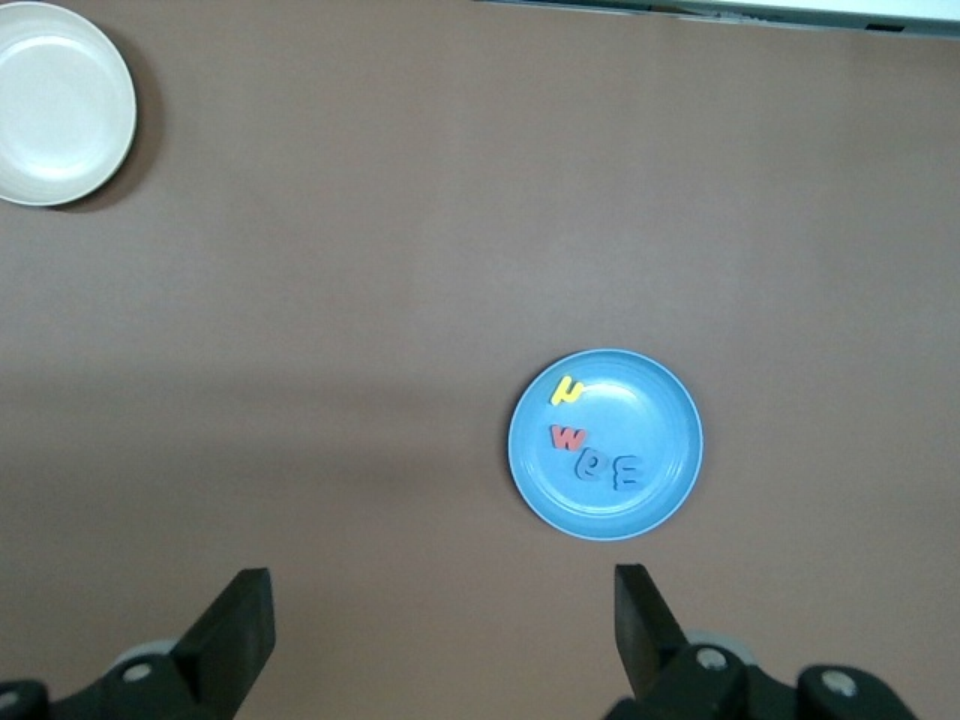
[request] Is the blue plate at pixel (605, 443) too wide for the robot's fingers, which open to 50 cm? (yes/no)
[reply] no
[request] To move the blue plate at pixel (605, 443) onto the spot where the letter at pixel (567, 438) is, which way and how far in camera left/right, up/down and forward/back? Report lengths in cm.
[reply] left 4.0, up 0.5 and back 0.0
